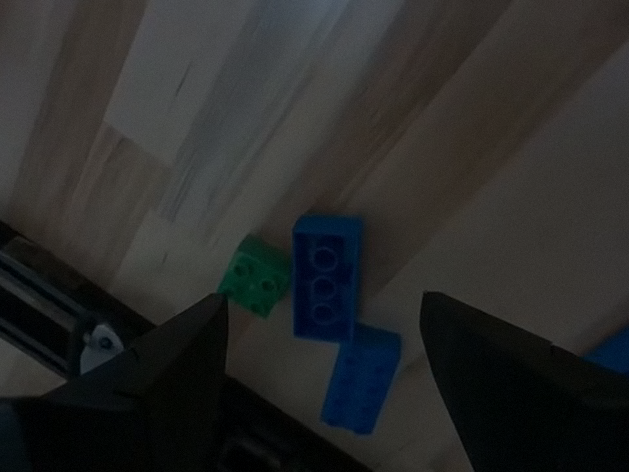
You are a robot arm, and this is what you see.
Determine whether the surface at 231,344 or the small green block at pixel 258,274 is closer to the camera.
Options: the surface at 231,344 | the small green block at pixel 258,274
the small green block at pixel 258,274
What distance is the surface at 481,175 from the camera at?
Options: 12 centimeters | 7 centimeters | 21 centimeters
21 centimeters
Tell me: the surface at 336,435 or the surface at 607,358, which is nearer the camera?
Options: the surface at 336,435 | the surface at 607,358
the surface at 607,358
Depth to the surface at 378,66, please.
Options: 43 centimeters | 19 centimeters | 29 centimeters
19 centimeters
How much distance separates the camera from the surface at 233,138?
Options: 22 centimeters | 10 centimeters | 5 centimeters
22 centimeters
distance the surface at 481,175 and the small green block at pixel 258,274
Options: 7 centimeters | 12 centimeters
12 centimeters
